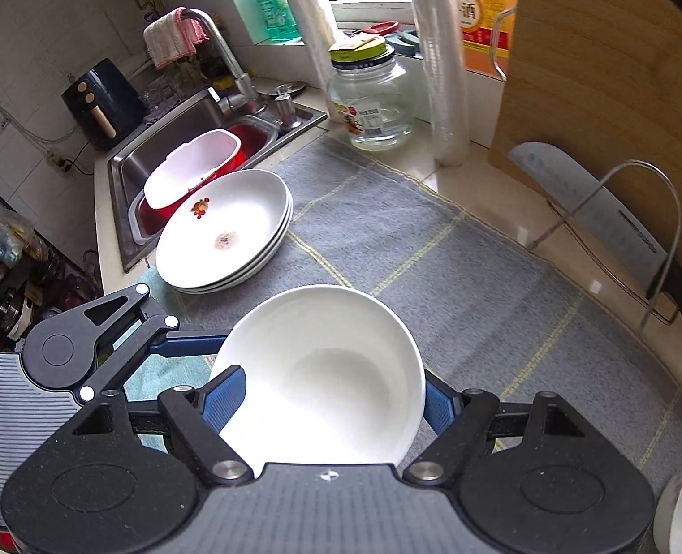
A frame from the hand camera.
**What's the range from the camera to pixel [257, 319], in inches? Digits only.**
5.9

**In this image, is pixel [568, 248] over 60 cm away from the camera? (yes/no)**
No

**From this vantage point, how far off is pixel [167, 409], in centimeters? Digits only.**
7.5

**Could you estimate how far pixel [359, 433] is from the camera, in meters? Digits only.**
0.131

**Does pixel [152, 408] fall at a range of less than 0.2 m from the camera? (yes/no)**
Yes

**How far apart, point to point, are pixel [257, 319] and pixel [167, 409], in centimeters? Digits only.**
7.8

